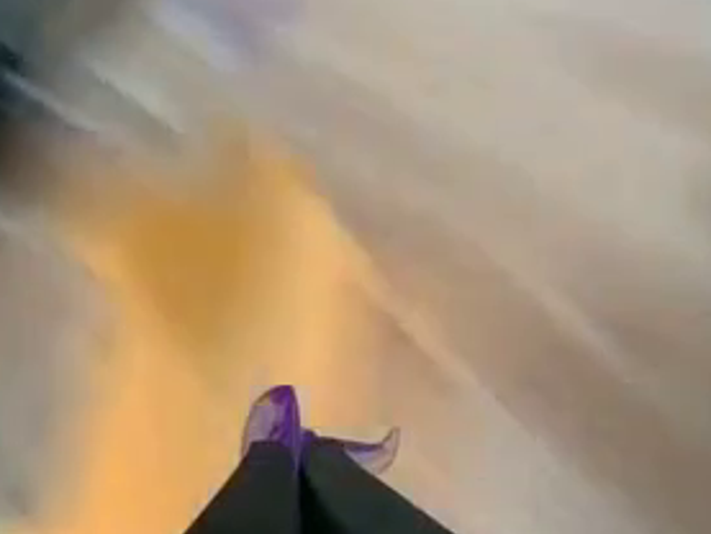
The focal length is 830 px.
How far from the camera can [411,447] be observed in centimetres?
35.1

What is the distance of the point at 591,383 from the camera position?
1.065 ft

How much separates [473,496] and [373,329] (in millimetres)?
94

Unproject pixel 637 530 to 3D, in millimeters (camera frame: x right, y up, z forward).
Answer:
(94, -89, 291)

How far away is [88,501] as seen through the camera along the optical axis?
38.8 centimetres

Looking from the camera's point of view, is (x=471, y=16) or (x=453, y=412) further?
(x=471, y=16)

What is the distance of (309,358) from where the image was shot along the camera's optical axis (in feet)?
1.139

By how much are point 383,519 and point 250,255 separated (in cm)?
34.2

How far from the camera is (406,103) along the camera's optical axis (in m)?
0.449

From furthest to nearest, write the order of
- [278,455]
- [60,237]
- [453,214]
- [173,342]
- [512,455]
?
[60,237] → [173,342] → [453,214] → [512,455] → [278,455]

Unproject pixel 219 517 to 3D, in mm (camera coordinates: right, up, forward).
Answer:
(-13, -24, 77)

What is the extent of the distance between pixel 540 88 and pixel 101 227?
220mm

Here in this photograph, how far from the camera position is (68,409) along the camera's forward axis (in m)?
0.489

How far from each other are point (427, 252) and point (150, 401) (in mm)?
164

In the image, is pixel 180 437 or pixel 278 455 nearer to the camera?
pixel 278 455

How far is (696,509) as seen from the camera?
285mm

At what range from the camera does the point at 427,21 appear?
46.8 cm

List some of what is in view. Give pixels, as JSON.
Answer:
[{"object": "tiny purple trinket", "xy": [275, 417]}]
